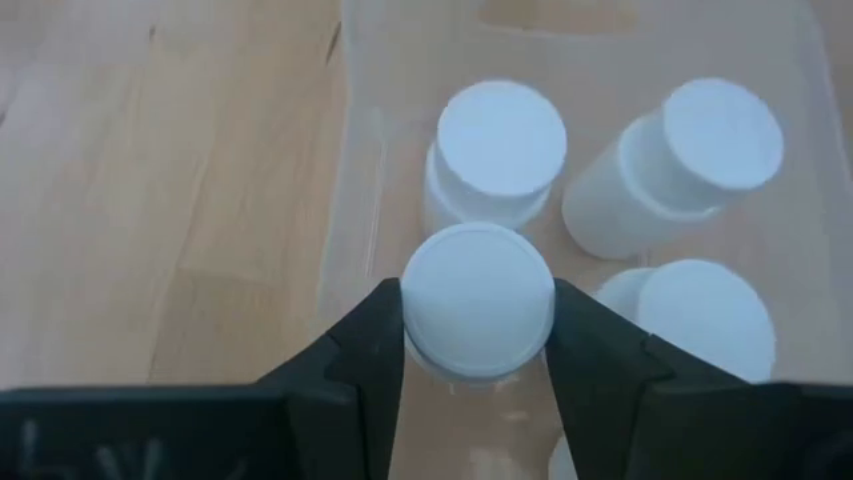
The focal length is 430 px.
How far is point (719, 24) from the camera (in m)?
0.221
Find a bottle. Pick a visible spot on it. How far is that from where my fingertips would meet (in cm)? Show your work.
Where the fingertips would meet: at (467, 313), depth ≈ 10.9 cm
Bottle: at (477, 302), depth ≈ 9.8 cm
Forward = object depth - fingertip depth = 9.8 - 10.9 = -1.1 cm
Right of the fingertips ≈ 0.1 cm
Down from the fingertips ≈ -0.5 cm
Distance = √(forward² + right² + down²) = √((-1.1)² + 0.1² + (-0.5)²) = 1.2 cm
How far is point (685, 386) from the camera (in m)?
0.060
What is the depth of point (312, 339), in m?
0.166
